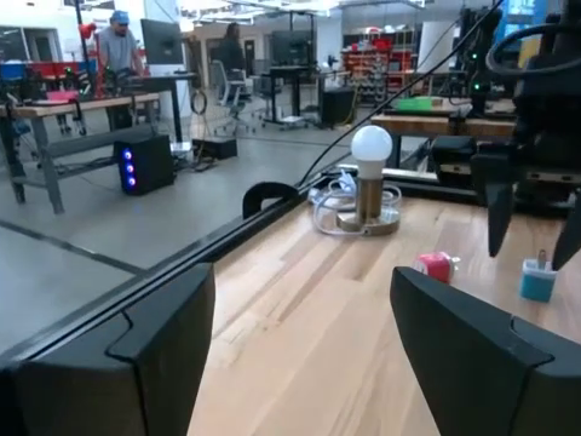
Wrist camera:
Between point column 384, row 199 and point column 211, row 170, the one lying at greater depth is point column 211, row 170.
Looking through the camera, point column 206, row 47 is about 4.71 metres away.
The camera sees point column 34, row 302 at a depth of 1.74 metres.
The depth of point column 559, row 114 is 0.30 metres.
